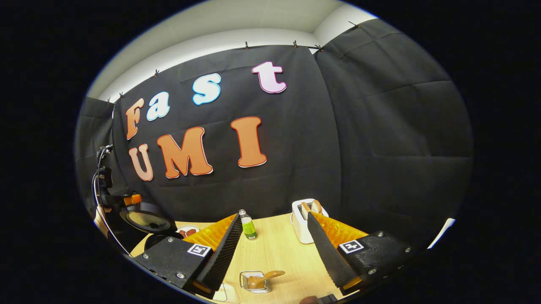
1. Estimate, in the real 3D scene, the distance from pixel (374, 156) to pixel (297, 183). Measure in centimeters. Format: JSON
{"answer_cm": 50.5}
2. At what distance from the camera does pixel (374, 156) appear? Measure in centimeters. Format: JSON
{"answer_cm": 56.3}
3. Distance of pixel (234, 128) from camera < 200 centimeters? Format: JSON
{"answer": true}
